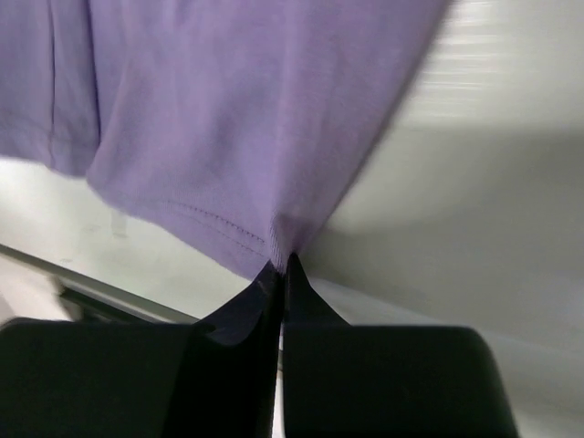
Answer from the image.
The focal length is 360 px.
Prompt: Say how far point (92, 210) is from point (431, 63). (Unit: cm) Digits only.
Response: 20.5

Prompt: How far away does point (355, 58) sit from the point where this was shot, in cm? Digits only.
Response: 9.6

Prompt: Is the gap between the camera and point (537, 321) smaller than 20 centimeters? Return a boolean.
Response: true

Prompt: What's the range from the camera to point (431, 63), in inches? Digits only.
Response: 3.4

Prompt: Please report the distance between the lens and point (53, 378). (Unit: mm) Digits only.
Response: 31

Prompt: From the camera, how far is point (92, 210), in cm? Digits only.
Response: 21.4

